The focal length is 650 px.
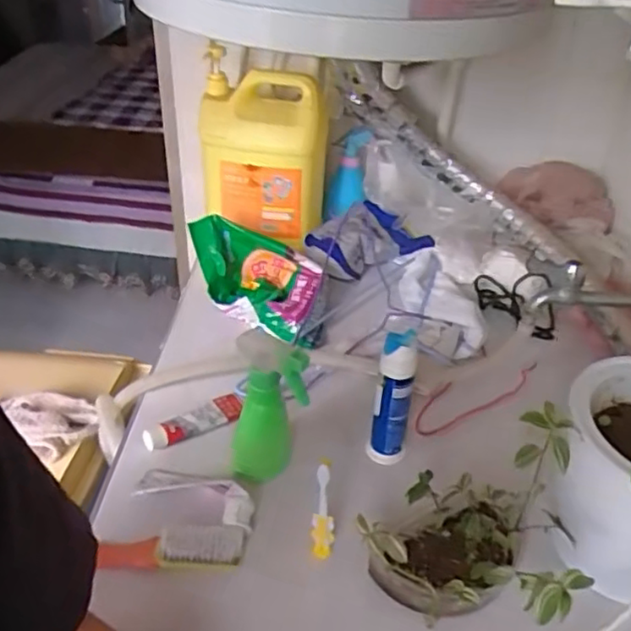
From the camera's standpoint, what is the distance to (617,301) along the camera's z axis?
2.438ft

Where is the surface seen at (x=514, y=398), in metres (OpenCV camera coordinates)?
(0.264, 0.111, 0.866)

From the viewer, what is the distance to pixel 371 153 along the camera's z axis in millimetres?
1062

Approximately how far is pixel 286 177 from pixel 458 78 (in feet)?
1.076

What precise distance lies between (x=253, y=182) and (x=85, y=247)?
1.740m

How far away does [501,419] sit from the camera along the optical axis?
2.844 ft

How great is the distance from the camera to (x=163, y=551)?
24.48 inches

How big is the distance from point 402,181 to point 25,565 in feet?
2.962

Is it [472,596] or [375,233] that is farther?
[375,233]

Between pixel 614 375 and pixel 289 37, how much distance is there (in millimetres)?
441

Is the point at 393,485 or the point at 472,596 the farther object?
the point at 393,485

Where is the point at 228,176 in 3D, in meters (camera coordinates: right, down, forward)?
(-0.135, -0.217, 1.017)

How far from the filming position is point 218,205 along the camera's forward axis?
1.064 m

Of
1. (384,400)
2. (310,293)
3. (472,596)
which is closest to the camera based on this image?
(472,596)

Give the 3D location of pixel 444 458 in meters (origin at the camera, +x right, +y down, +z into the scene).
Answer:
(0.148, 0.165, 0.751)

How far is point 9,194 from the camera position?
2522 millimetres

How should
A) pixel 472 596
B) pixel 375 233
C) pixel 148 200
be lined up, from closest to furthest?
pixel 472 596
pixel 375 233
pixel 148 200

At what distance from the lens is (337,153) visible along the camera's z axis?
1.089m

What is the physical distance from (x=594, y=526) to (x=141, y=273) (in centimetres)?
222.6

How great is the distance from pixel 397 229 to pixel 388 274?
10.5 cm

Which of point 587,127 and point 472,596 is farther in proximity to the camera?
point 587,127

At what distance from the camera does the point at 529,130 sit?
1083mm

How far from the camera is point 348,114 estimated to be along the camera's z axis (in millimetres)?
1064
